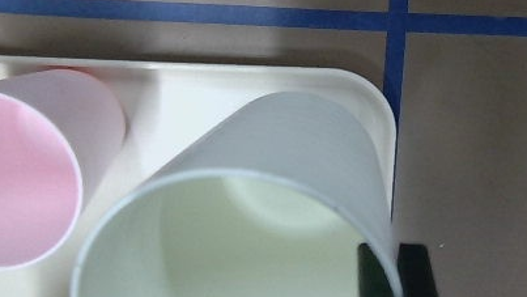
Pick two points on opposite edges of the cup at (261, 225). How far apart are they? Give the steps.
Physical size ≈ 7.7 cm
Edges: (77, 259), (387, 202)
Size in pixels = sqrt((387 - 77)^2 + (259 - 202)^2) = 315 px
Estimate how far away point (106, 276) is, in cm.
14.9
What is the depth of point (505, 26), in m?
0.316
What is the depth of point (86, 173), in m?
0.249
